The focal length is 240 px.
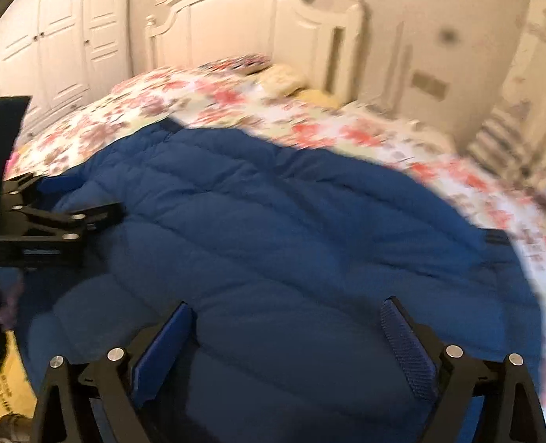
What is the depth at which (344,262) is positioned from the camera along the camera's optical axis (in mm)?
138

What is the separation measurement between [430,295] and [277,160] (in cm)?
15.7

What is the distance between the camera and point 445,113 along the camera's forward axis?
83.2cm

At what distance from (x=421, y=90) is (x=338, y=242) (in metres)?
1.127

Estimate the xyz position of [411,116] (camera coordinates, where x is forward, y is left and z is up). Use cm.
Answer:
(94.5, -64.5, 51.4)

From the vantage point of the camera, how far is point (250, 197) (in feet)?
0.582

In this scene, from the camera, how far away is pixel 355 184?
0.556 feet

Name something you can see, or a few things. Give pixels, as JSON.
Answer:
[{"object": "yellow bag", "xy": [10, 386]}]

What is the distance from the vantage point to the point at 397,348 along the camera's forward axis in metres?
0.083

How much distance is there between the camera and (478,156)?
61.9 centimetres

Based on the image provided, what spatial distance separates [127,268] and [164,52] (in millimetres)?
1904

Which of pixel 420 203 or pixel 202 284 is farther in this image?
pixel 420 203

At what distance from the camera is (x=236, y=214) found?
163mm

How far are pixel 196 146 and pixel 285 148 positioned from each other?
94 millimetres

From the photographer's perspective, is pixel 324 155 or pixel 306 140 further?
pixel 306 140

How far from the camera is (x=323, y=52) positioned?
936mm

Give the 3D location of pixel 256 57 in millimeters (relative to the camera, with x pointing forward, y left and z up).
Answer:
(944, 90, 767)

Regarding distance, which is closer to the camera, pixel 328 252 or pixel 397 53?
pixel 328 252
